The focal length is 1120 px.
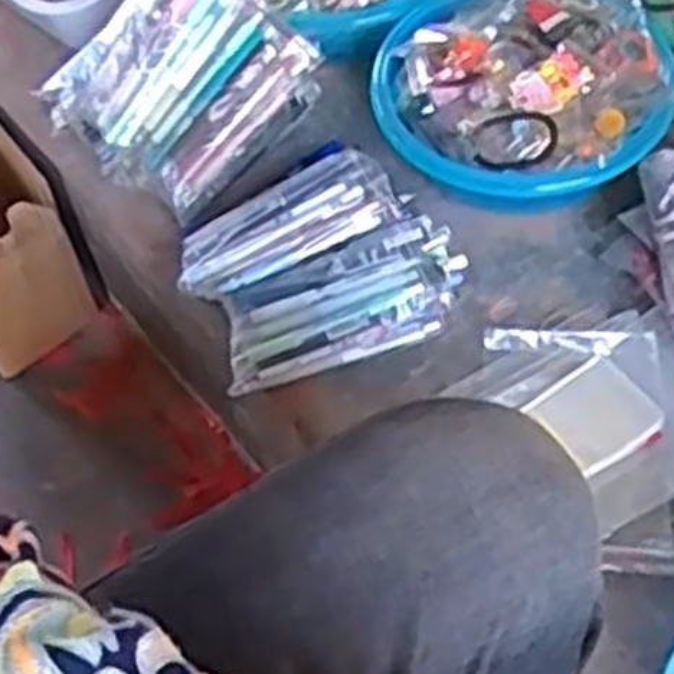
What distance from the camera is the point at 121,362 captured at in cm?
104.2

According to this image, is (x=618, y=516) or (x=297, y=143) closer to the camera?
(x=618, y=516)

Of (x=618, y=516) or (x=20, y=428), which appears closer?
(x=618, y=516)

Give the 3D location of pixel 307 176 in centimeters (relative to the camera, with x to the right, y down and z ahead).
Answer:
(-2.2, -11.9, 82.4)

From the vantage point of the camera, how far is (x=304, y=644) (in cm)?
44.4

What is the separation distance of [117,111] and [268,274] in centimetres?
17.8

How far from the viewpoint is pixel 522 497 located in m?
0.46

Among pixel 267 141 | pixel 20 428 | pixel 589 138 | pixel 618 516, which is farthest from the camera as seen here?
pixel 20 428

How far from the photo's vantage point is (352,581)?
17.60 inches

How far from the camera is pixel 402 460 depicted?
474 millimetres

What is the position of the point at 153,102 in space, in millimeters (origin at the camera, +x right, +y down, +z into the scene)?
(-141, -180, 849)

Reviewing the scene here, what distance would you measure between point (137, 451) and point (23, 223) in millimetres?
227

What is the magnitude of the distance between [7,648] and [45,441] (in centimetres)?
75.0

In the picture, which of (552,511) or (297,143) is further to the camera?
(297,143)

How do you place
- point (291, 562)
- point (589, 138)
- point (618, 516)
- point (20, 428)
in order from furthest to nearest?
point (20, 428)
point (589, 138)
point (618, 516)
point (291, 562)

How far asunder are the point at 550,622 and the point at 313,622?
0.10 m

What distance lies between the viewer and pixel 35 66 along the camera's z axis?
999 mm

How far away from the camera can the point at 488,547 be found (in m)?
0.46

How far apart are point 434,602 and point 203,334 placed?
46.5 centimetres

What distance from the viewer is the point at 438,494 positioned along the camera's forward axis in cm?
46.1

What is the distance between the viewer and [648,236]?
31.35 inches

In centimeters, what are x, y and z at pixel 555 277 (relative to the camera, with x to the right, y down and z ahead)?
(16.2, -4.5, 82.9)

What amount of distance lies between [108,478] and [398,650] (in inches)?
23.66
